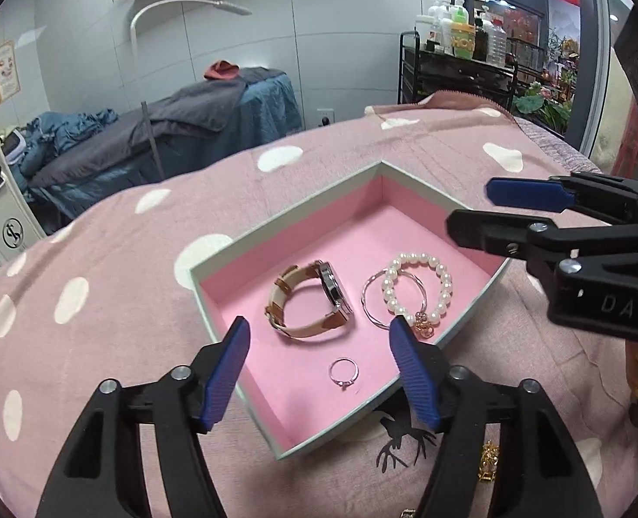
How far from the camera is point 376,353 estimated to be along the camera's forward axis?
0.174m

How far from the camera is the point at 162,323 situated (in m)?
0.200

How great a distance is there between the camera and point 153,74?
108.0 centimetres

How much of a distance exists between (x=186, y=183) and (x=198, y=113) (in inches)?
17.14

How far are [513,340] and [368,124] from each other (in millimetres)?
381

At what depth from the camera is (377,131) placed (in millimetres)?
366

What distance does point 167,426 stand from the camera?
50mm

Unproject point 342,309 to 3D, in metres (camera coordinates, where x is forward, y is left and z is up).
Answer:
(0.172, -0.015, -0.033)

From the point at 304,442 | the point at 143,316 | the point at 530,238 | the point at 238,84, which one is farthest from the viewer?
the point at 238,84

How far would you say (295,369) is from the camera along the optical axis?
0.574ft

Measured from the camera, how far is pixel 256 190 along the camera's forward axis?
317mm

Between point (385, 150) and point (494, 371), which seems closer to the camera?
point (494, 371)

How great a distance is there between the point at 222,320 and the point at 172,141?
2.299 ft

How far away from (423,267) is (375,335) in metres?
0.071

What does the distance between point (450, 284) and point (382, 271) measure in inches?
2.23

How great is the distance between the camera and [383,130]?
0.367m

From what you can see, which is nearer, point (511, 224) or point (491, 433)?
point (511, 224)

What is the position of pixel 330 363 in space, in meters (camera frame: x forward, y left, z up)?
(0.174, -0.008, -0.072)

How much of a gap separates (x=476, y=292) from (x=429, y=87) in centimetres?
77.2

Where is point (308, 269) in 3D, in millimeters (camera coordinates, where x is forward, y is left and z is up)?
(205, 8, -8)

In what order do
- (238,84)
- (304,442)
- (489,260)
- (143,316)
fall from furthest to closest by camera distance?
(238,84), (143,316), (489,260), (304,442)

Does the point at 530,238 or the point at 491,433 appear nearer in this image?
the point at 530,238

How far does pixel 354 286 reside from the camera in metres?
0.212
